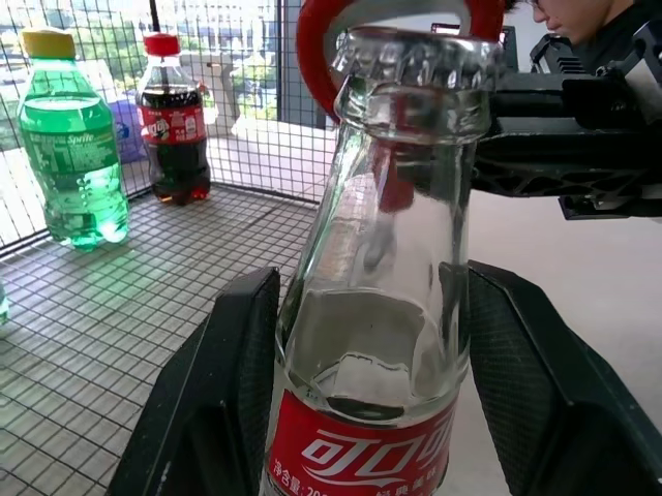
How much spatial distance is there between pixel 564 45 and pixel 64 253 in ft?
1.161

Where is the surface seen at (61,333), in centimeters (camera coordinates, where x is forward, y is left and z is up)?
(24.9, 16.5, -5.1)

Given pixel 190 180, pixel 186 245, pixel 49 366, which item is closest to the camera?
pixel 49 366

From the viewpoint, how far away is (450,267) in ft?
0.275

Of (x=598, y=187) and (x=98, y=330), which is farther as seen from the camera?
(x=98, y=330)

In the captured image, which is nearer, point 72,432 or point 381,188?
point 381,188

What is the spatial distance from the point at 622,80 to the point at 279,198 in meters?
0.352

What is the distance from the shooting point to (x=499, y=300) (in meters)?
0.078

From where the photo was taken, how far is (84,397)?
21.0 centimetres

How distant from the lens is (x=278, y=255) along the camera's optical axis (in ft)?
1.112

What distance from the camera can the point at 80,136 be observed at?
11.19 inches

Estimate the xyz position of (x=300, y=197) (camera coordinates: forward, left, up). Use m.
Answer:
(0.434, 0.031, 0.056)

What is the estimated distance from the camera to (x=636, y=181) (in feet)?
0.396

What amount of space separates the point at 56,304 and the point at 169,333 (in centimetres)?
8.7

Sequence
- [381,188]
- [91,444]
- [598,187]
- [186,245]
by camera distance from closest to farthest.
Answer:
[381,188], [598,187], [91,444], [186,245]

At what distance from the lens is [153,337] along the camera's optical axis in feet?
0.821

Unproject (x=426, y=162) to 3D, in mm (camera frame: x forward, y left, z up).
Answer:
(76, -18, 16)

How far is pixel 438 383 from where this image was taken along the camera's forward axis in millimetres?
88

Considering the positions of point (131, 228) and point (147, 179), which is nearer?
point (131, 228)

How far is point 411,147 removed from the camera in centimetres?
7.6

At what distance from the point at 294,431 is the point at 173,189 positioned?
0.365 metres

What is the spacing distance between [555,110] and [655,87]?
2.5 cm
